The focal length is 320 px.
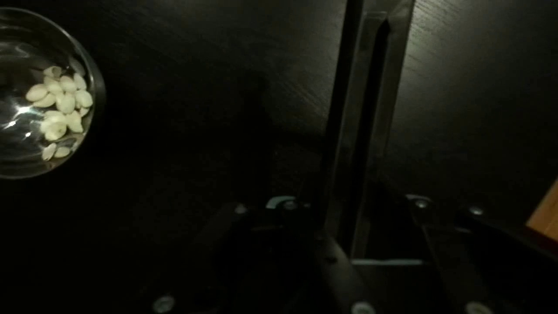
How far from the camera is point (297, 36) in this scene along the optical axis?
11.33 inches

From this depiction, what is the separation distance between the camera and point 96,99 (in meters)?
0.248

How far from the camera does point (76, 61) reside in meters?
0.278

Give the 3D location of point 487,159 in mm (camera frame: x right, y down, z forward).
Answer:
(193, 1, 299)

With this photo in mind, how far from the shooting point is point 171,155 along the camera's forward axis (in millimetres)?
300

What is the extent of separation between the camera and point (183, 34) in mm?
288

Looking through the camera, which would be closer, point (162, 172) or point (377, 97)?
point (377, 97)

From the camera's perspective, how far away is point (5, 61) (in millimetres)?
259

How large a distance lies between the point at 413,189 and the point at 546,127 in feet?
0.438

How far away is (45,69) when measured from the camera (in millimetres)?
278

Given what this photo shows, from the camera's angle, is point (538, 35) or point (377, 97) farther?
point (538, 35)

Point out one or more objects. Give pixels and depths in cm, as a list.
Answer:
- round bowl (18, 144): 27.2 cm
- dark counter (196, 66): 29.1 cm

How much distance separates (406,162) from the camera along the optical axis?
0.983 feet

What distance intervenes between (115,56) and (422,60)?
27.8 cm

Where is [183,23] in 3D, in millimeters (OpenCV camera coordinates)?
(-88, -121, 287)

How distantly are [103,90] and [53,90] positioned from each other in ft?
0.203

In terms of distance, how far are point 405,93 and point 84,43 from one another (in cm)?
29.5
